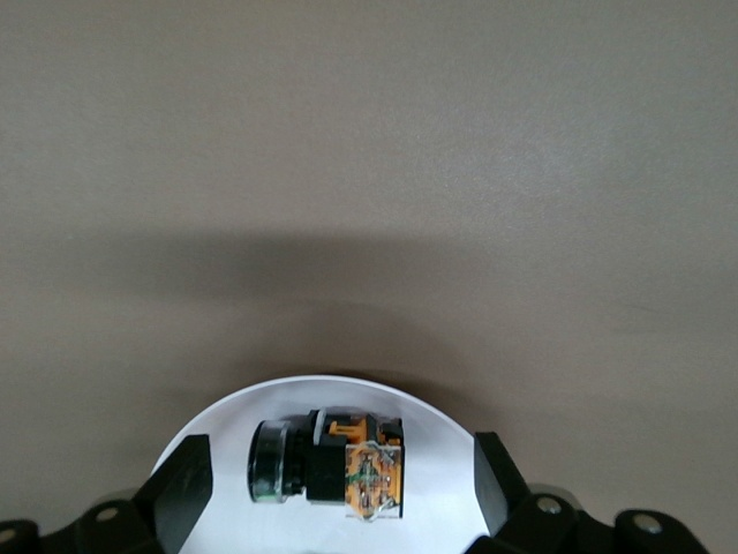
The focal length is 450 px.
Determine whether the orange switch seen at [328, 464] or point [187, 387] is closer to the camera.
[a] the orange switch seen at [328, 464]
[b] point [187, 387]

a

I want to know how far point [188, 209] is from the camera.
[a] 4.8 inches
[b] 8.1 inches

b

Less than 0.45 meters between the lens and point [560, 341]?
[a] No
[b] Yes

b

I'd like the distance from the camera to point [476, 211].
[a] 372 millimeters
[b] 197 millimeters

b

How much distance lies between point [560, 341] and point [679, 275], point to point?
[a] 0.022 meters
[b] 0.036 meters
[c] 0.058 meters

c

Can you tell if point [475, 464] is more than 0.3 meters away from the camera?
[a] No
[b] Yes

a

